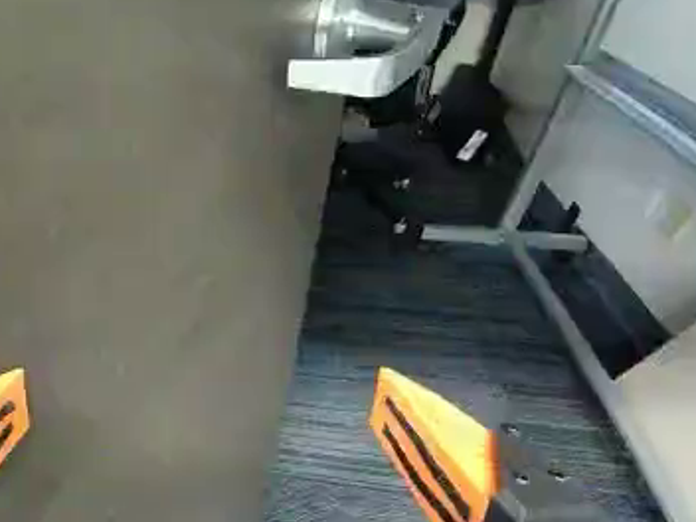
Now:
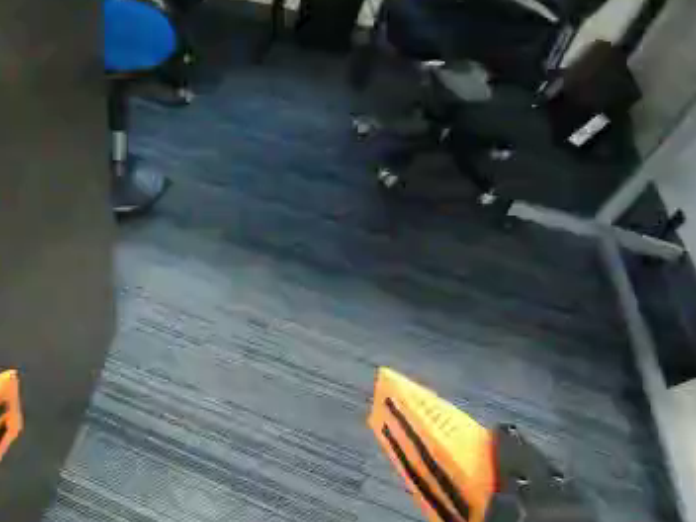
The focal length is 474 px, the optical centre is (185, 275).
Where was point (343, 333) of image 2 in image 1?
[293, 396]
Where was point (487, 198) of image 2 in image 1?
[399, 228]
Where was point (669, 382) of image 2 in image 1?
[612, 374]
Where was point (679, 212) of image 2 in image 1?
[573, 205]
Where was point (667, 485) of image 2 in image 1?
[641, 481]
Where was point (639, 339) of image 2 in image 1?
[572, 336]
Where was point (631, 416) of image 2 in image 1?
[588, 417]
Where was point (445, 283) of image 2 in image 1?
[381, 320]
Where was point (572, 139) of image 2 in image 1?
[460, 156]
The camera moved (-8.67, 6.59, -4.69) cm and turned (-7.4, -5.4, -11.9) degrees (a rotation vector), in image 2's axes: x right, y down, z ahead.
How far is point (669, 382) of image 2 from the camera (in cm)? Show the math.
In image 1: (612, 374)
Lens distortion: too large to triangulate
Estimated depth ≈ 126.0 cm
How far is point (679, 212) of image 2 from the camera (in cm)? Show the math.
In image 1: (573, 205)
Lens distortion: too large to triangulate
Estimated depth ≈ 163.0 cm
